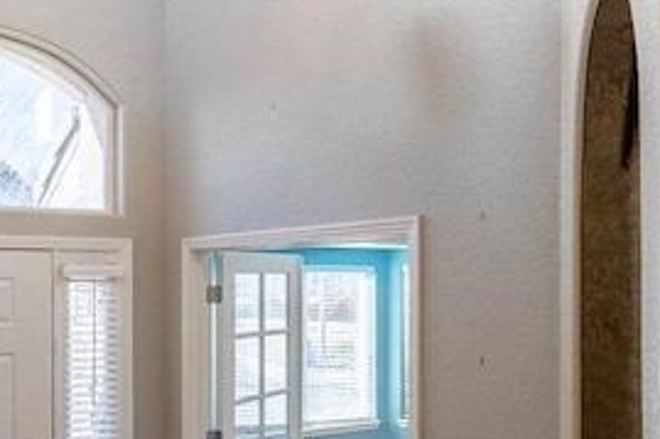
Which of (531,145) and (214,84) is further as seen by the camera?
(214,84)

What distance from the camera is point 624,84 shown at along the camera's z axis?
1963mm

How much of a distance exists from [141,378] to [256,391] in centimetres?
62

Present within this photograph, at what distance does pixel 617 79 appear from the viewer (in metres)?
1.96

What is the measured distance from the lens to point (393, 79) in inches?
106

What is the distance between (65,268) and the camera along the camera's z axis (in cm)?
361

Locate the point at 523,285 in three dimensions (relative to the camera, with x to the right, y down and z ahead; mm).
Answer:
(531, 191, 2245)

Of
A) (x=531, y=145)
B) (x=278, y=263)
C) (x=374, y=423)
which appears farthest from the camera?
(x=374, y=423)

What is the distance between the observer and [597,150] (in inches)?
79.3

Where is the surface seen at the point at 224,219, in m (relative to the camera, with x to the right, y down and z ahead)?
(-0.50, 0.00, 3.54)

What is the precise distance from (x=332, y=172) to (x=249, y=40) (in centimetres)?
86

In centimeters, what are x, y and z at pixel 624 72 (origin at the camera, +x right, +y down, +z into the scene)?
(69, -34, 197)

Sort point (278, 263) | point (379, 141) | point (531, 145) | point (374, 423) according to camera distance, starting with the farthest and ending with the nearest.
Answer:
point (374, 423) → point (278, 263) → point (379, 141) → point (531, 145)

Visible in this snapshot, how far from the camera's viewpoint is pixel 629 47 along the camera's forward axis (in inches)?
76.6

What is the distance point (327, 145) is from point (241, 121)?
62 cm

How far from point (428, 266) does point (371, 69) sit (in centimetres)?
74

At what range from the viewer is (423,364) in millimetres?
2523

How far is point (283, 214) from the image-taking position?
320cm

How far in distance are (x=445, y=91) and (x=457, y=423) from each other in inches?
40.5

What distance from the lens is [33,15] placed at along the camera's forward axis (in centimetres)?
363

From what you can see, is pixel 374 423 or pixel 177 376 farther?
pixel 374 423

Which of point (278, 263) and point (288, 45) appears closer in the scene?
point (288, 45)

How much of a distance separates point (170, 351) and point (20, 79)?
1.54 meters
